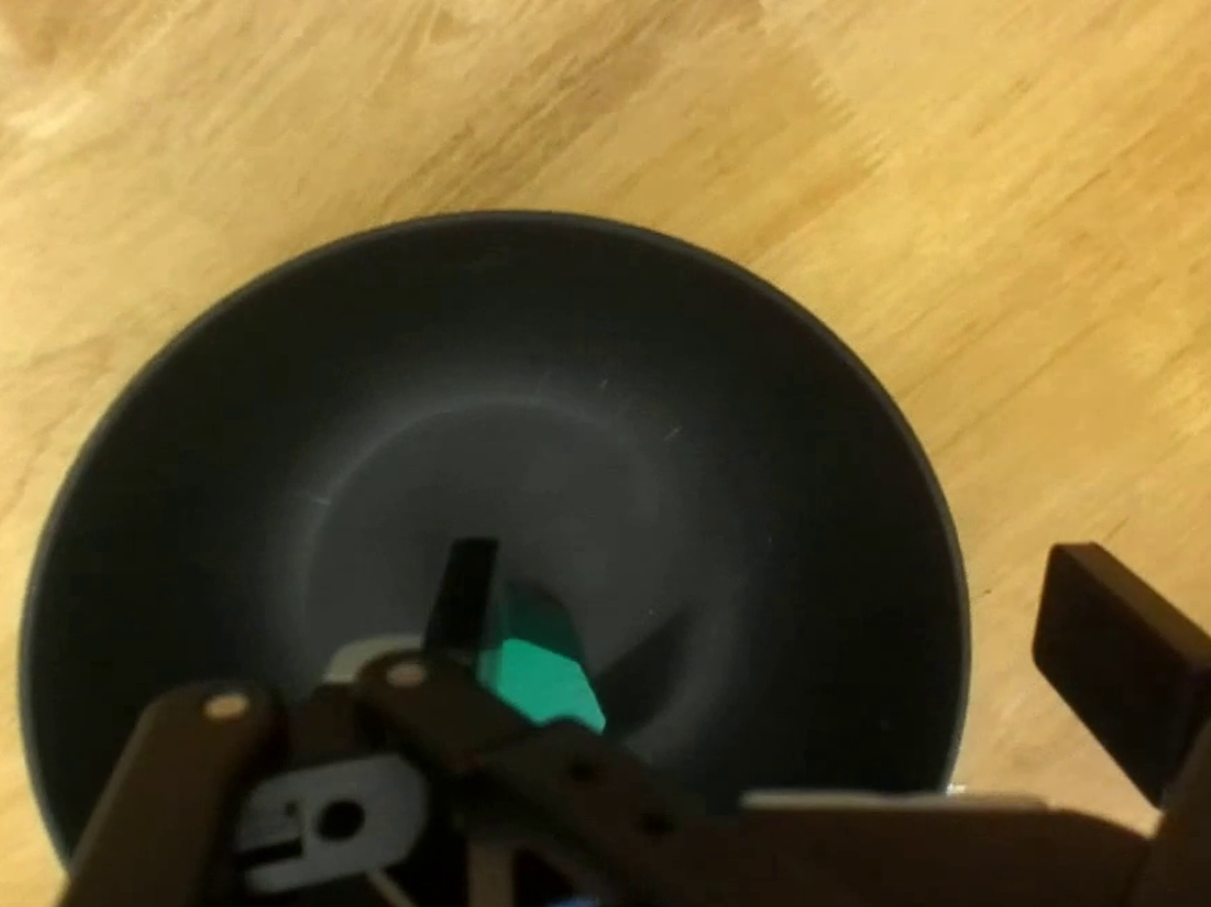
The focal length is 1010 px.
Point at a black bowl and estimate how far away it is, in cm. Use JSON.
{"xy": [527, 379], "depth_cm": 23.5}
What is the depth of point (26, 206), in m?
0.223
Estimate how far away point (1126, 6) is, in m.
0.245
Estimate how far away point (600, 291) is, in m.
0.199
